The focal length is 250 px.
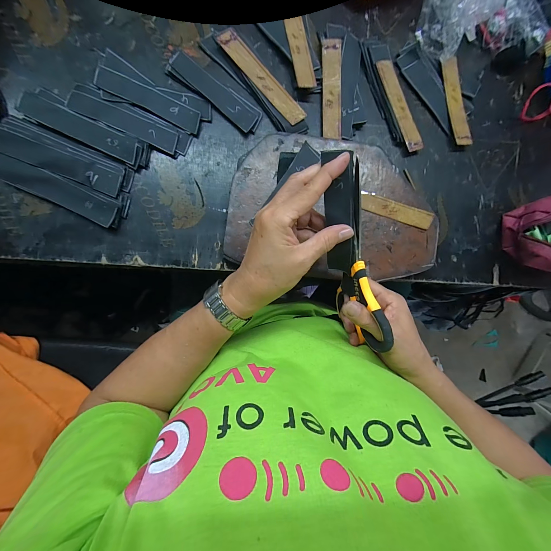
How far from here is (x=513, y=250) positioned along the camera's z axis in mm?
349

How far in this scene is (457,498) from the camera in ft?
0.487

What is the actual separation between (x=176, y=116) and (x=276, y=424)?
342 millimetres

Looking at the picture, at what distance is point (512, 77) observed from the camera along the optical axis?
0.366 m

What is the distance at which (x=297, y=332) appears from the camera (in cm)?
28.7

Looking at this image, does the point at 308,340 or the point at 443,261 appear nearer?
the point at 308,340

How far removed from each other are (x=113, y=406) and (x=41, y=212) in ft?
0.762

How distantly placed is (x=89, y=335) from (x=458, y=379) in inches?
63.38

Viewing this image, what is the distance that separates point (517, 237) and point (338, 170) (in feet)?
0.990

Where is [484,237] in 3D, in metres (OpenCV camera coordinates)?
(0.301, -0.055, 0.360)

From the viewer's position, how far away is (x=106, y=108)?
287 mm

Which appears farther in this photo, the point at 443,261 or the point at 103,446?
the point at 443,261

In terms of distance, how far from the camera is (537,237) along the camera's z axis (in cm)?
32.1

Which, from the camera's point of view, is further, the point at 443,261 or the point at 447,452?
the point at 443,261

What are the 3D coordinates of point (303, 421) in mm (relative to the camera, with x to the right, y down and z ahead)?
(20, 106, 181)

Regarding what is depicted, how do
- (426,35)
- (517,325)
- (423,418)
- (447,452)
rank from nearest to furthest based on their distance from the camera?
1. (447,452)
2. (423,418)
3. (426,35)
4. (517,325)

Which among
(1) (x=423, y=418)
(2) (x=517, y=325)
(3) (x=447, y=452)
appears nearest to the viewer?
(3) (x=447, y=452)

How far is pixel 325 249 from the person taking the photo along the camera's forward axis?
23.6 cm

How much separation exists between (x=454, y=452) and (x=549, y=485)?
152 millimetres

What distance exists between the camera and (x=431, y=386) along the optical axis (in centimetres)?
26.1

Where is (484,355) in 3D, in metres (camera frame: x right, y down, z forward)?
(0.981, 0.376, 1.170)

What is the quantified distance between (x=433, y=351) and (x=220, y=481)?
4.185 feet

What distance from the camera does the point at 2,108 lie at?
0.278m
